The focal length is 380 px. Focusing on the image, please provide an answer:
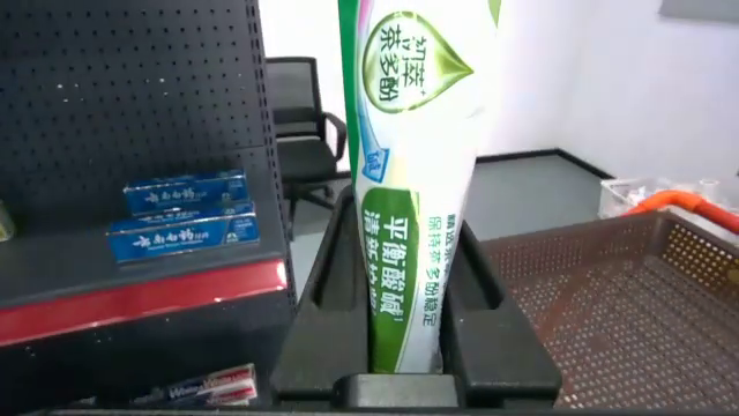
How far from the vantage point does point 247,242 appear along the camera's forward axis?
0.54m

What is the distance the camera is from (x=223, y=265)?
502mm

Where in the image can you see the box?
(410, 173)

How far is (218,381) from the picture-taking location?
2.681 feet

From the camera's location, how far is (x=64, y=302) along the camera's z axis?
0.47m

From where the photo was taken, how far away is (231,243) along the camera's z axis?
1.763 feet

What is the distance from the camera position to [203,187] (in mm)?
635
